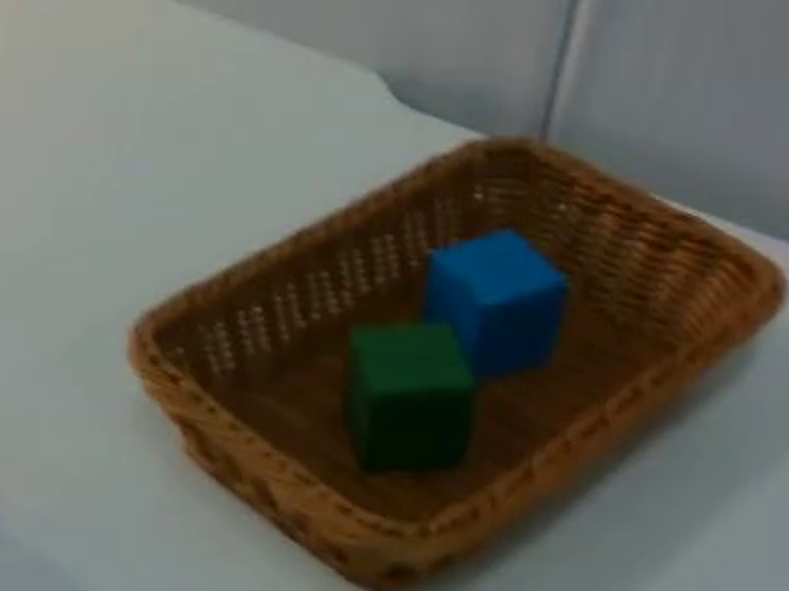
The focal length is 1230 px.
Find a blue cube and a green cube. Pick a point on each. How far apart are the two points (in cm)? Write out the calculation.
Blue cube: pixel (497, 291), depth ~ 59.8 cm
Green cube: pixel (412, 388), depth ~ 54.5 cm
Offset in the image plane ~ 7.0 cm
Depth offset = 59.8 - 54.5 = 5.3 cm
Straight-line distance = sqrt(offset in the image plane**2 + depth offset**2) = sqrt(7.0**2 + 5.3**2) = 8.8 cm
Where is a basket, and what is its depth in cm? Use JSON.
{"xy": [241, 353], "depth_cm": 61.4}
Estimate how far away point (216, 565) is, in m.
0.553
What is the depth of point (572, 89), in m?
0.799
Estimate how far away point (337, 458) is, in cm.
58.6
